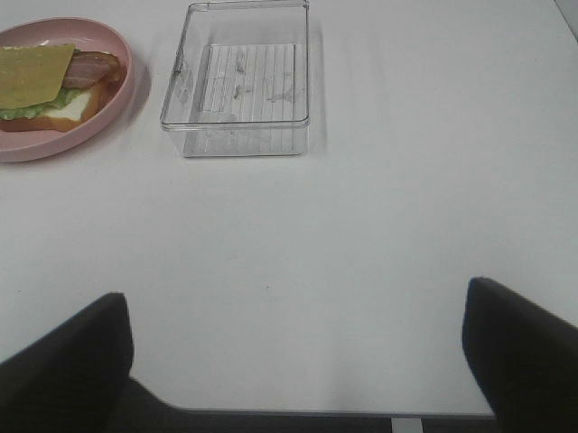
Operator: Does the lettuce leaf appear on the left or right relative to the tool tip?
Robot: Left.
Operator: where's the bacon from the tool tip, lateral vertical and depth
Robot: Left 0.195 metres; up 0.032 metres; forward 0.384 metres.
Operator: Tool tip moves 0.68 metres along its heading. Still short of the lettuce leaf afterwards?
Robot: No.
